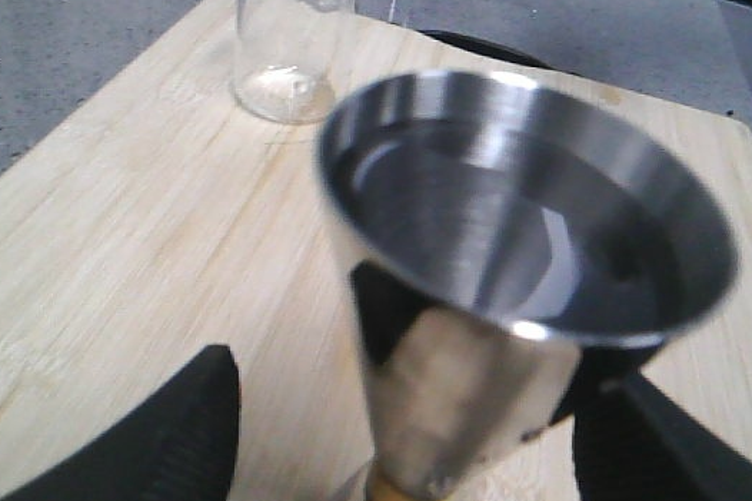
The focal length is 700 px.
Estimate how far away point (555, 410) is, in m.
0.077
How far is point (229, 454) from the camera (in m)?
0.110
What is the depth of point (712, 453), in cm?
8.3
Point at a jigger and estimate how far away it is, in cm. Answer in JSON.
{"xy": [525, 246], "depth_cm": 9.5}
